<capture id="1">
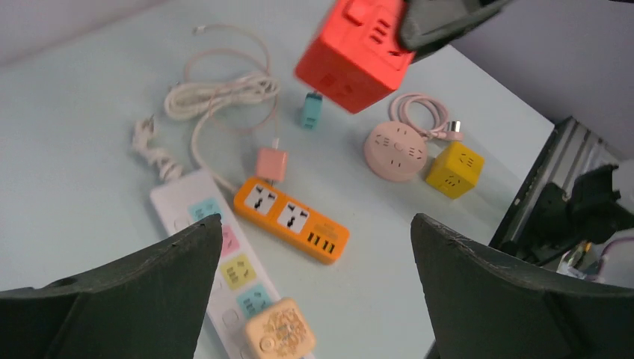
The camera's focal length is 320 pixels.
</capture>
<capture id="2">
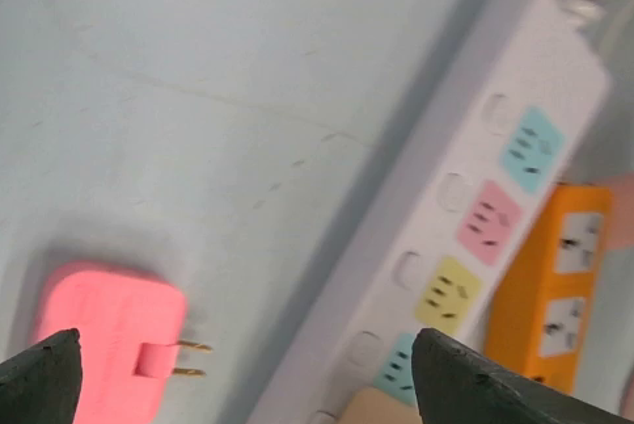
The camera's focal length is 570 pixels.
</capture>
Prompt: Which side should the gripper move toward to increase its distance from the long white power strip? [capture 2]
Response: Left.

